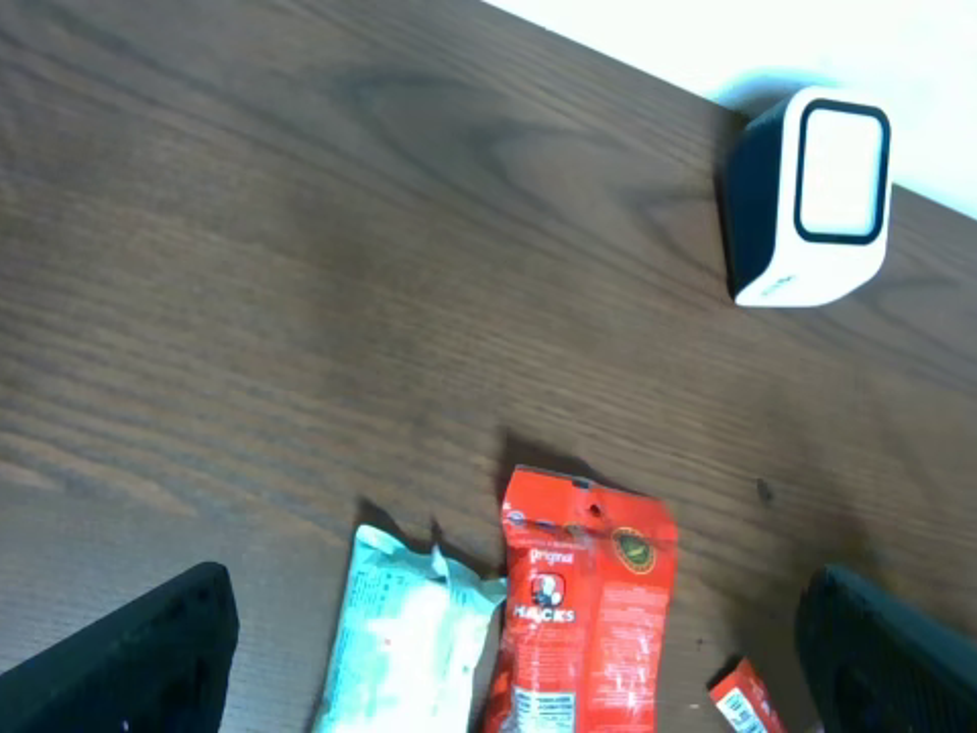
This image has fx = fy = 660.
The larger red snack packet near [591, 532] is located 26.8 cm from the end effector's fingertips.
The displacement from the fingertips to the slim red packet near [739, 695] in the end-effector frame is 13.8 cm right, 27.9 cm down and 19.8 cm forward.
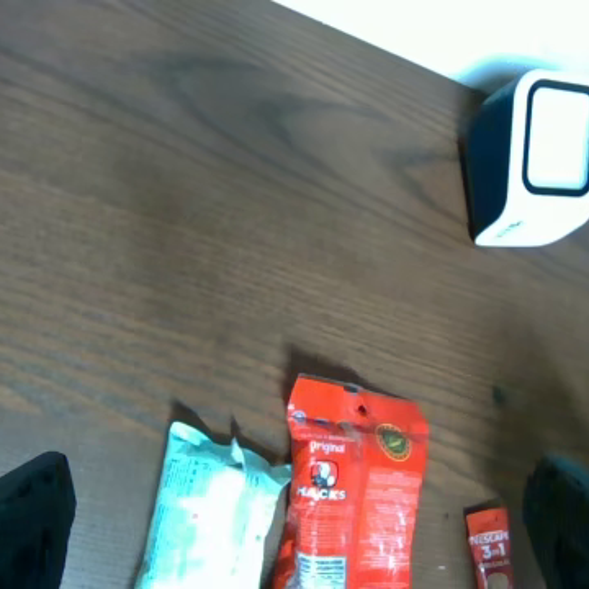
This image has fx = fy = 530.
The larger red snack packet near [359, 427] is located 26.8 cm from the end effector's fingertips.
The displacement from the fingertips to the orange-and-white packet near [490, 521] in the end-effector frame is 14.9 cm right, 26.1 cm down and 21.7 cm forward.
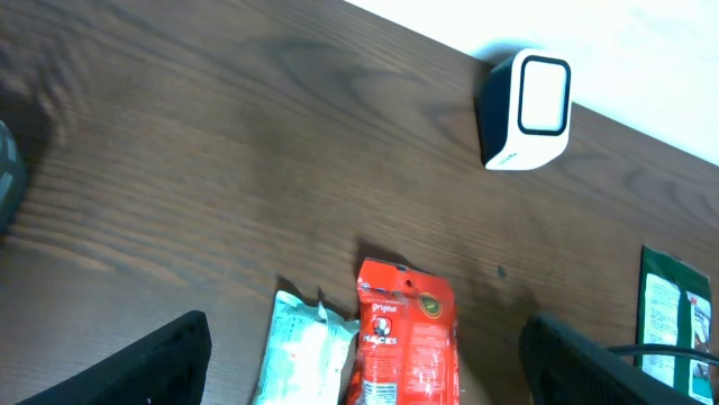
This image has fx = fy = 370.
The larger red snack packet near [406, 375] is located 27.1 cm from the end effector's fingertips.
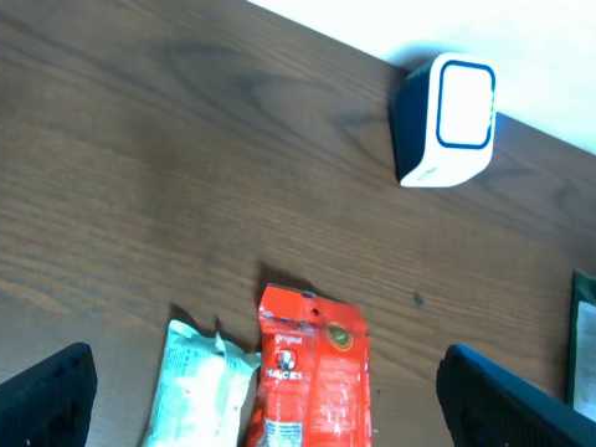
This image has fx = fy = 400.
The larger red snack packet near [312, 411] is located 27.0 cm from the end effector's fingertips.
